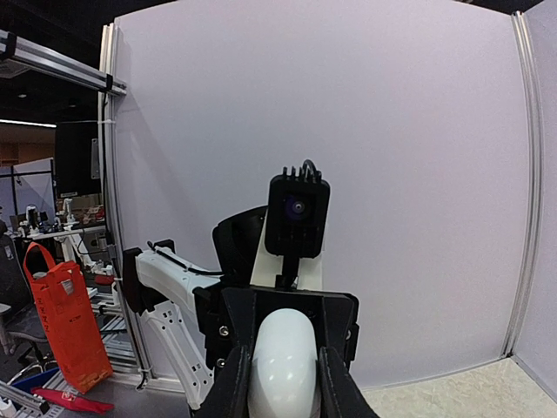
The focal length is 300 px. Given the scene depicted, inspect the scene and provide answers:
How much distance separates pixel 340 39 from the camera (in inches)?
21.38

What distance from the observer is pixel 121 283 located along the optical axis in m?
0.603

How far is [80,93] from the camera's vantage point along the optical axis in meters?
3.318

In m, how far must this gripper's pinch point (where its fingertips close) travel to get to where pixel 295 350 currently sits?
0.008

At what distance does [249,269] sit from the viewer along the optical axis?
0.258 meters

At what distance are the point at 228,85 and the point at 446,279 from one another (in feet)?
2.132

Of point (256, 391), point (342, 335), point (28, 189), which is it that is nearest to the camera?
point (256, 391)

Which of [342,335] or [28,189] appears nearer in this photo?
[342,335]

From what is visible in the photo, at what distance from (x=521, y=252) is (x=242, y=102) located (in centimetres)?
78.4

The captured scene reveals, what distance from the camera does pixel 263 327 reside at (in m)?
0.106

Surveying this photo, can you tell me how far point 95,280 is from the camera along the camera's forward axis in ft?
4.042

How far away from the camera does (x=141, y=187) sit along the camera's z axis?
60.3 centimetres

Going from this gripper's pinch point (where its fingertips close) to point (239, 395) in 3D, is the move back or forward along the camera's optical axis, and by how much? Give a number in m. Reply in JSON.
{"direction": "back", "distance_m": 0.028}

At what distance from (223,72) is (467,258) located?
27.15 inches

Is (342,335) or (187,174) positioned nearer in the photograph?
(342,335)

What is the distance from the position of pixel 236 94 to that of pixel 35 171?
13.640ft

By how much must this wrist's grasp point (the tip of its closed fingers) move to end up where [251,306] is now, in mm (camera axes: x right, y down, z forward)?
(-17, 1, 64)

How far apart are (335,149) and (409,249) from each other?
0.886 feet

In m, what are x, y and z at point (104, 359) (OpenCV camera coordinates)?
(-0.464, 0.399, 0.619)

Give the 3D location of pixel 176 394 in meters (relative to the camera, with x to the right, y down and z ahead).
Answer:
(-0.254, 0.458, 0.599)

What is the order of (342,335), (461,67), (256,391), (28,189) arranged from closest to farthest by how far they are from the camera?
(256,391)
(342,335)
(461,67)
(28,189)

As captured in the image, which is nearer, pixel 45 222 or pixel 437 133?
pixel 437 133

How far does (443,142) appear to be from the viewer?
1.859 ft

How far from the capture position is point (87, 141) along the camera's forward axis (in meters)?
0.652

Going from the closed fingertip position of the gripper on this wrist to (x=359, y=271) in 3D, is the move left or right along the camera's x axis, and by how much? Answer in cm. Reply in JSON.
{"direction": "right", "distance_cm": 17.0}

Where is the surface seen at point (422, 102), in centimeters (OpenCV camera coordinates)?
(30.4, -22.5, 55.6)

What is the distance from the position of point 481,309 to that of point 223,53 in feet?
2.865
